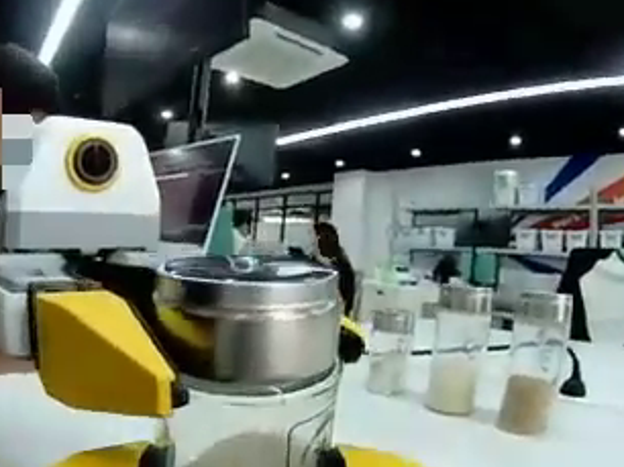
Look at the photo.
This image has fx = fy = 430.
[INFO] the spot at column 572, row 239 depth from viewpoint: 4.42 metres
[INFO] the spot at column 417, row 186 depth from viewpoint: 5.78 metres
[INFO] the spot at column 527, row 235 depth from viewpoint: 4.89 metres
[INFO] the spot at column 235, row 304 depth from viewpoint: 0.08 metres
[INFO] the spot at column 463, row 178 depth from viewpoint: 5.49 metres
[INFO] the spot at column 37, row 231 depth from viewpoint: 0.15 metres
